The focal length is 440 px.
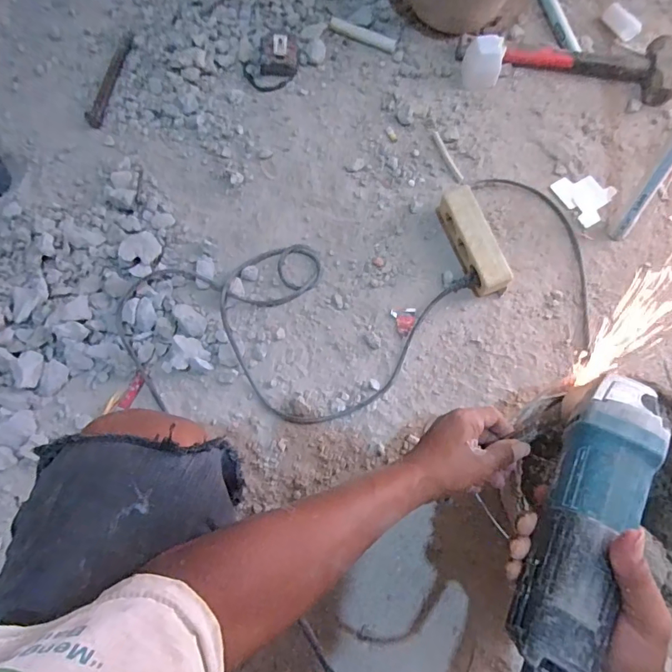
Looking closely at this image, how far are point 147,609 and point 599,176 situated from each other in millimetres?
847

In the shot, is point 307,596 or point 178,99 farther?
point 178,99

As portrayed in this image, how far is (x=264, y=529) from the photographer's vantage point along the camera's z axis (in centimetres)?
28.3

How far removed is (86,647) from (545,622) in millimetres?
271

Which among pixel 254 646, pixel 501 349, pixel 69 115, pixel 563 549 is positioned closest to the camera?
pixel 254 646

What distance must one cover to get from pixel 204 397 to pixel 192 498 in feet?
1.12

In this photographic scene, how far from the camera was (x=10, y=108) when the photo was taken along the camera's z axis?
2.456 feet

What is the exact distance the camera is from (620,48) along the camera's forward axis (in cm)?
81.8

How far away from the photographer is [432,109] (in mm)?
758

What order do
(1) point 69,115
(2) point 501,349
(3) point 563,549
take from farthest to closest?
(1) point 69,115 → (2) point 501,349 → (3) point 563,549

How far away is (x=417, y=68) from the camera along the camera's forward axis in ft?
2.60

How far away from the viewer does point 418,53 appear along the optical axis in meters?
0.80

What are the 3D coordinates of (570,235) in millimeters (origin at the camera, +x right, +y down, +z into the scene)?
(373, -160, 707)

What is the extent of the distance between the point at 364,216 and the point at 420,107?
233 mm

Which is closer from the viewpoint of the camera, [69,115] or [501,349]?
[501,349]

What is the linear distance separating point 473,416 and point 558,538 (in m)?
0.13

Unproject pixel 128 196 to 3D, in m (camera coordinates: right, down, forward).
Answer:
(-0.324, -0.218, 0.688)

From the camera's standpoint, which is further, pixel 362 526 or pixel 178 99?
pixel 178 99

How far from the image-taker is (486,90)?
781 mm

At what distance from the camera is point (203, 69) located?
0.75 metres

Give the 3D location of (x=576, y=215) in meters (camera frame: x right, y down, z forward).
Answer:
(0.388, -0.195, 0.715)

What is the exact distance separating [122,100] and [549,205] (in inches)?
28.85

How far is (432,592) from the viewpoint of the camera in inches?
22.14
